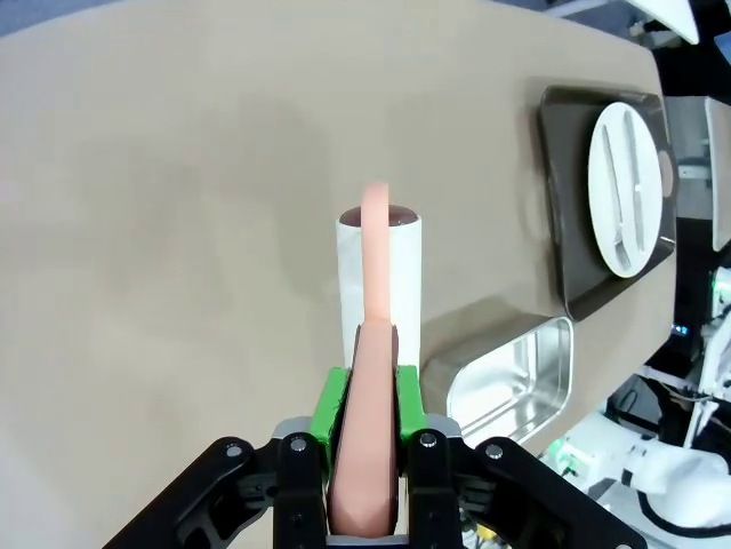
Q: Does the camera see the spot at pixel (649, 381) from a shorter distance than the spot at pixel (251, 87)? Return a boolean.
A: False
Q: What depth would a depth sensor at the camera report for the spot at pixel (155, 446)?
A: 0.285 meters.
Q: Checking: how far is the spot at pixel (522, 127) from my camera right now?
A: 0.419 meters.
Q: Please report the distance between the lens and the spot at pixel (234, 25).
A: 0.269 meters.
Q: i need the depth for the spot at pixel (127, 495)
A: 0.275 meters.
